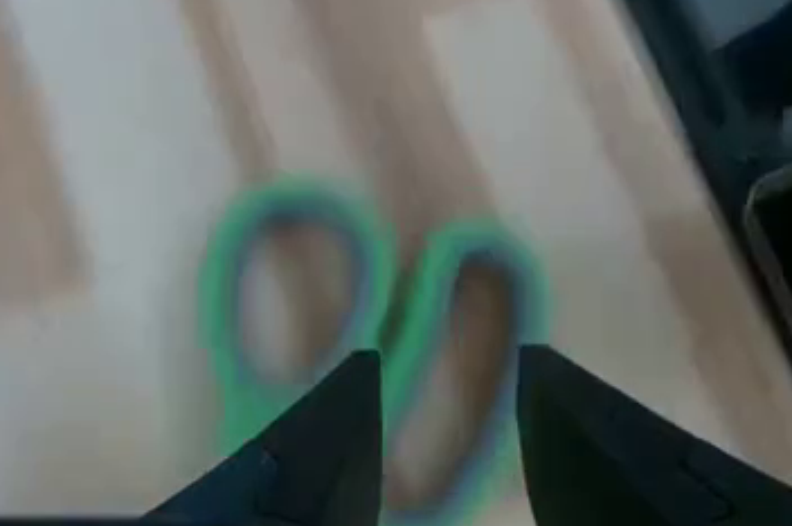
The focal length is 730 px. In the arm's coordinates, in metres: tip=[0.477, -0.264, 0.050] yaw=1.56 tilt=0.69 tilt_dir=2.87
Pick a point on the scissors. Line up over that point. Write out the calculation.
Scissors: pixel (293, 201)
Where the gripper would land: (401, 411)
Error right in the picture ≈ -0.024 m
Error up in the picture ≈ 0.042 m
Picture right, in the arm's axes = (cos(yaw), sin(yaw)) = (cos(1.56), sin(1.56)) = (0.011, 1.000)
Picture up, in the arm's axes = (-sin(yaw), cos(yaw)) = (-1.000, 0.011)
Move = error right · picture right + error up · picture up = -0.024 · (0.011, 1.000) + 0.042 · (-1.000, 0.011) = (-0.042, -0.024) m
Goal = tip + move = (0.477, -0.264) + (-0.042, -0.024) = (0.435, -0.288) m
Distance to move = √((-0.042)² + (-0.024)²) = 0.048 m
Lined up before the move (within 0.02 m)? 0.048 ≥ 0.02, so no
